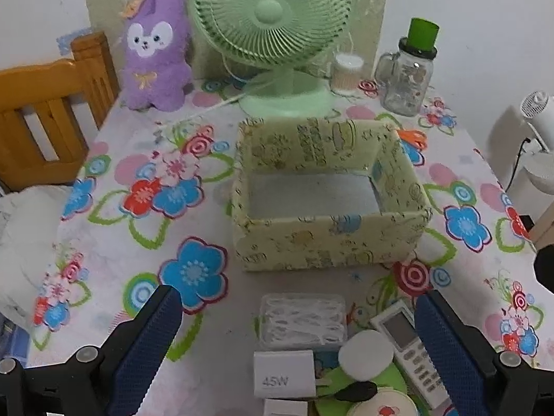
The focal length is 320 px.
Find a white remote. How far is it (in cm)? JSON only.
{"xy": [394, 322], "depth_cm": 30.6}
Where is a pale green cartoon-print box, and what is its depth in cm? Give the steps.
Position in the image: (270, 146)
Edges: (327, 119), (333, 266)
Size in pixels = √((333 − 327)² + (266 − 119)²) = 147 px
Real size ≈ 17.8 cm
Distance = focal length × real size / size in pixels = 320 × 17.8 / 147 = 38.7 cm
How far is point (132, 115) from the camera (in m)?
0.534
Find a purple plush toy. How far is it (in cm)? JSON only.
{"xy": [155, 73], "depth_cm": 48.9}
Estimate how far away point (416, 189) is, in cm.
32.7
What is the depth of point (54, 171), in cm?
68.8
